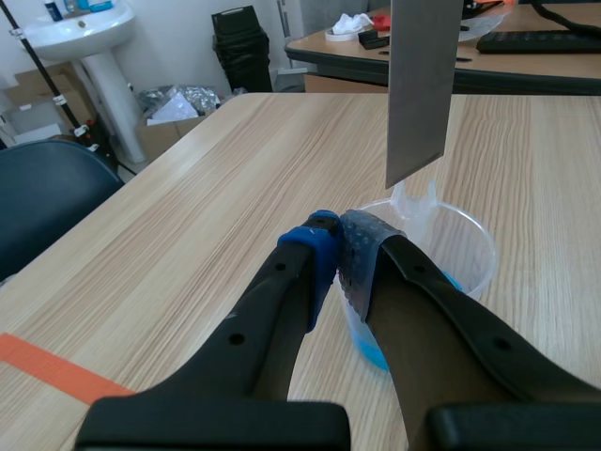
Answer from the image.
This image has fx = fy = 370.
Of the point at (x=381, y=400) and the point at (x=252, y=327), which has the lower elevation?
point at (x=381, y=400)

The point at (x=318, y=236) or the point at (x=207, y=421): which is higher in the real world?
point at (x=207, y=421)

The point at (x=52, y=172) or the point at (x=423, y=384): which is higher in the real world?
point at (x=423, y=384)

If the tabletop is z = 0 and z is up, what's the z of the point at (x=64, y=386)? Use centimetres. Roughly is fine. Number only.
0

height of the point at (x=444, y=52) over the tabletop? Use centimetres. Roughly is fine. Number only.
19

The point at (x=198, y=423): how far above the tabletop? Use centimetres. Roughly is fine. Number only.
19

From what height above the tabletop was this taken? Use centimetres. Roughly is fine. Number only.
24

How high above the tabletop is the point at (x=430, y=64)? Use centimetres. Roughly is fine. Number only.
18

